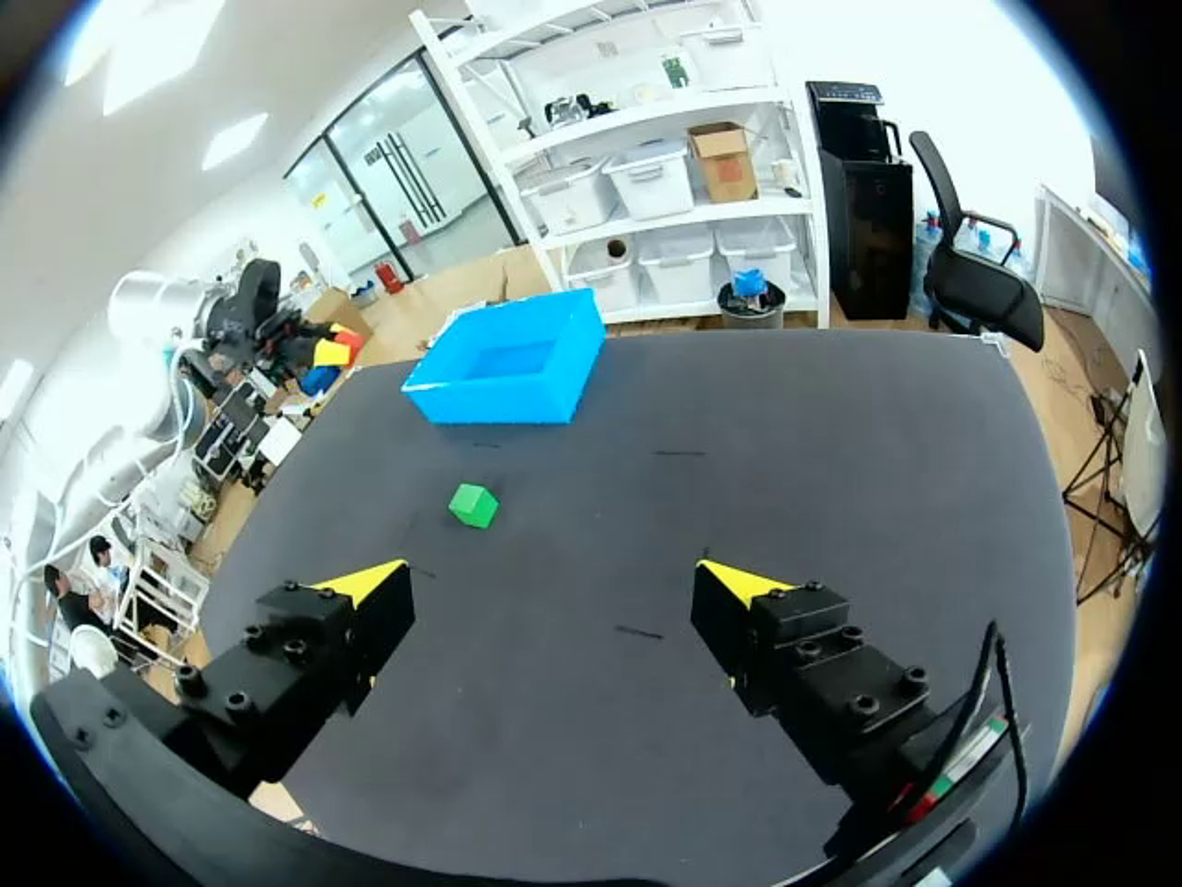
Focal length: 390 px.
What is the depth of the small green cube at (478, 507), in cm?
38.2
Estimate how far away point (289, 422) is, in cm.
246.1
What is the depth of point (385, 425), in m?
0.571
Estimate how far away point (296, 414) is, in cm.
279.2
